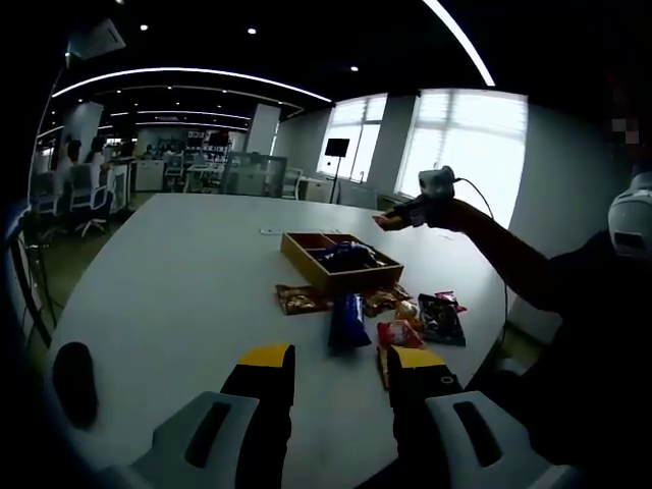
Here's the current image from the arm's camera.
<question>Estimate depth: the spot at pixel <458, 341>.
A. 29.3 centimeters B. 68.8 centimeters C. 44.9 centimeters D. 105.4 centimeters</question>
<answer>A</answer>
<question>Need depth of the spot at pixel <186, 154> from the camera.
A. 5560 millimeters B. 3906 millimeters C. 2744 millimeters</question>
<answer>B</answer>
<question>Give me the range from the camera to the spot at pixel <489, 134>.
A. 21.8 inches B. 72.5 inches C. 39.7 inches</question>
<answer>B</answer>
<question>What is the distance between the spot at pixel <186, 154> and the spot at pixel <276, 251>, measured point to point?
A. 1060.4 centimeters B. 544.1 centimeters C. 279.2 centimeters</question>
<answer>B</answer>
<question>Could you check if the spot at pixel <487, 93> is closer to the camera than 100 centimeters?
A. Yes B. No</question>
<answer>B</answer>
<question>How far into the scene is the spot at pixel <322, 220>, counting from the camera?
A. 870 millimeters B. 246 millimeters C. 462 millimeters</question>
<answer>A</answer>
